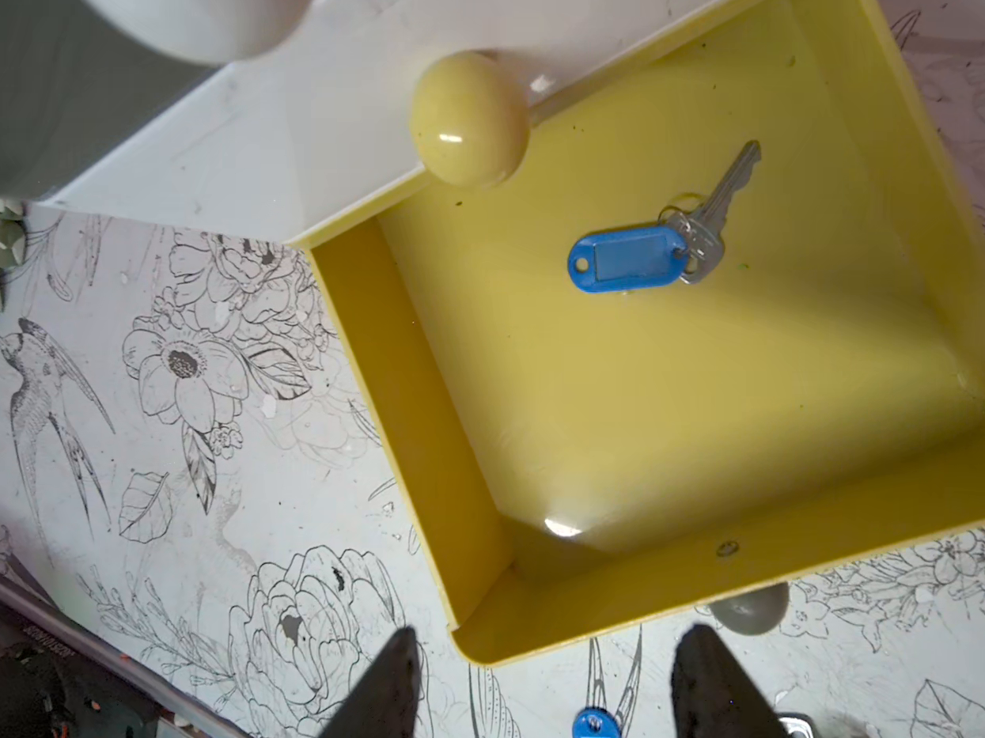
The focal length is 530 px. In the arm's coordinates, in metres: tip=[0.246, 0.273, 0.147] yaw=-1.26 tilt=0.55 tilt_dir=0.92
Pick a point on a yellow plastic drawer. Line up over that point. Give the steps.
Yellow plastic drawer: at (645, 452)
Spot straight below the gripper: (661, 480)
Offset right in the picture ≈ -0.007 m
Offset up in the picture ≈ 0.011 m
Picture right, in the arm's axes = (cos(yaw), sin(yaw)) = (cos(-1.26), sin(-1.26)) = (0.306, -0.952)
Picture up, in the arm's axes = (-sin(yaw), cos(yaw)) = (0.952, 0.306)
Move = offset right × picture right + offset up × picture up = -0.007 × (0.306, -0.952) + 0.011 × (0.952, 0.306) = (0.008, 0.010) m
Target = tip + move = (0.246, 0.273) + (0.008, 0.010) = (0.254, 0.283) m
Length of the move = √(0.008² + 0.010²) = 0.013 m
Lined up before the move (within 0.02 m)? 0.013 < 0.02, so yes
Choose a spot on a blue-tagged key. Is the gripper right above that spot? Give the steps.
Blue-tagged key: at (640, 257)
Spot straight below the gripper: (661, 480)
Offset right in the picture ≈ -0.009 m
Offset up in the picture ≈ 0.086 m
Picture right, in the arm's axes = (cos(yaw), sin(yaw)) = (cos(-1.26), sin(-1.26)) = (0.306, -0.952)
Picture up, in the arm's axes = (-sin(yaw), cos(yaw)) = (0.952, 0.306)
Move = offset right × picture right + offset up × picture up = -0.009 × (0.306, -0.952) + 0.086 × (0.952, 0.306) = (0.079, 0.035) m
Target = tip + move = (0.246, 0.273) + (0.079, 0.035) = (0.325, 0.308) m
Length of the move = √(0.079² + 0.035²) = 0.086 m
Lined up (within 0.02 m)? 0.086 ≥ 0.02, so no
